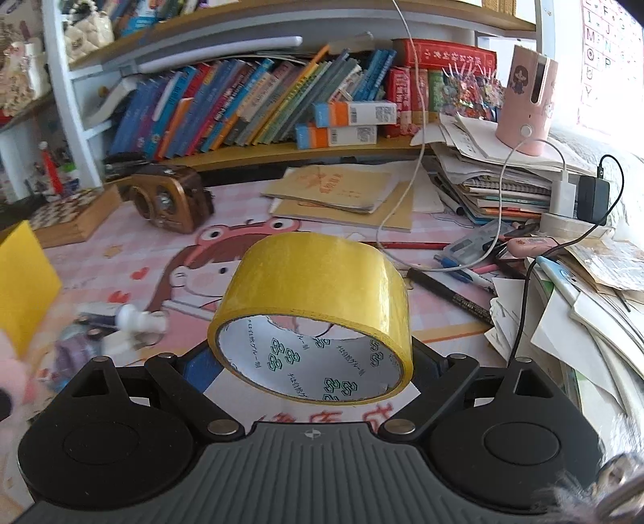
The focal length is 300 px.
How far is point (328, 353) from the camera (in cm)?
14.5
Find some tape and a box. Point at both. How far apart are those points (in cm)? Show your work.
Tape: at (294, 284), depth ~ 9.5 cm
Box: at (329, 113), depth ~ 46.9 cm
Difference across the image ~ 27.2 cm
Depth difference = 46.9 - 9.5 = 37.4 cm
Straight-line distance = sqrt(difference across the image**2 + depth difference**2) = sqrt(27.2**2 + 37.4**2) = 46.2 cm
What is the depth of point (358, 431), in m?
0.054
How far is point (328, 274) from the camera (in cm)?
9.8
